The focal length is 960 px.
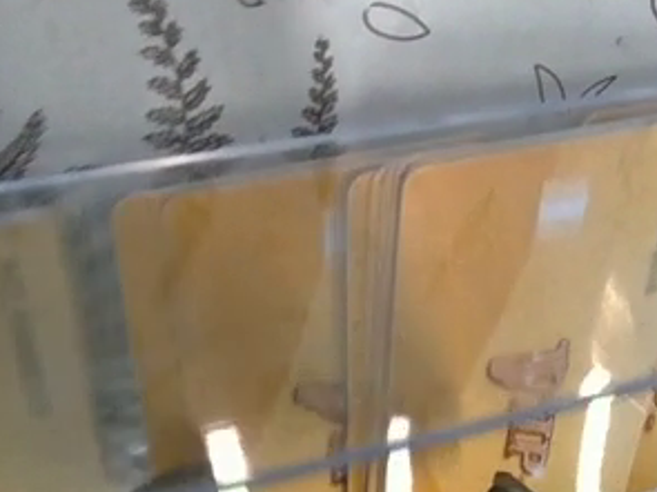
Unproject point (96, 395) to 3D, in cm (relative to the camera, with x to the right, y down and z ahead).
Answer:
(-3.3, 2.1, 13.6)

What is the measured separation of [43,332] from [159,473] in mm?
29

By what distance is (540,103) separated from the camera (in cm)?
14.5

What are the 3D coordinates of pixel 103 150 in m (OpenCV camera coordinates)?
(-0.029, -0.012, 0.125)

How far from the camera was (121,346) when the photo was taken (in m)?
0.135

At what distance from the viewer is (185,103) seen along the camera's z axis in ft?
0.414

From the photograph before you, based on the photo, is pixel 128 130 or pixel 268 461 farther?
pixel 268 461

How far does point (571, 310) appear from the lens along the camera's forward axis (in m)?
0.159

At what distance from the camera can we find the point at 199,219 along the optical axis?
0.131m

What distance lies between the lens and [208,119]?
0.421 feet

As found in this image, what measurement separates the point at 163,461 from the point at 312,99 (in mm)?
58

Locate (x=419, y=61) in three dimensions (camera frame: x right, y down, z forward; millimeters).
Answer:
(13, -25, 135)

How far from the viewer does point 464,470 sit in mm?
172

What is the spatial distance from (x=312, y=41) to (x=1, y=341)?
57mm

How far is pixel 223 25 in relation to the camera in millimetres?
123

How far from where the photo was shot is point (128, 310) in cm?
13.3

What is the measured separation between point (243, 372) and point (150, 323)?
0.054 ft

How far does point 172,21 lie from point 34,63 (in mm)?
17

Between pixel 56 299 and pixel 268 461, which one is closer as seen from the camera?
pixel 56 299

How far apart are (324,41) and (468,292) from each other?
0.150ft
